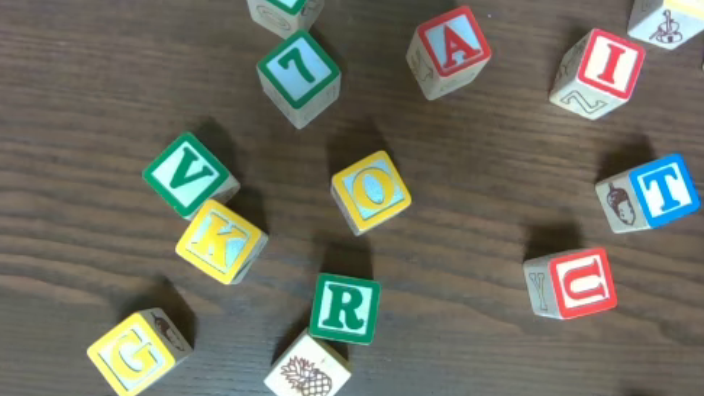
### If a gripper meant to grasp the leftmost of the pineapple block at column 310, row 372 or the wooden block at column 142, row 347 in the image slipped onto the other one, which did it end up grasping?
the pineapple block

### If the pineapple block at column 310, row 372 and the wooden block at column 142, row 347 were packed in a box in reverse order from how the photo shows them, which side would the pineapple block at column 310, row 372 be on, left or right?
left

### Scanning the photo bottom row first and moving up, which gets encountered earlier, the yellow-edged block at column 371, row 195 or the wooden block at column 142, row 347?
the wooden block

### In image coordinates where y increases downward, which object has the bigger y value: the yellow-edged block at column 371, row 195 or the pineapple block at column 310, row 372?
the pineapple block

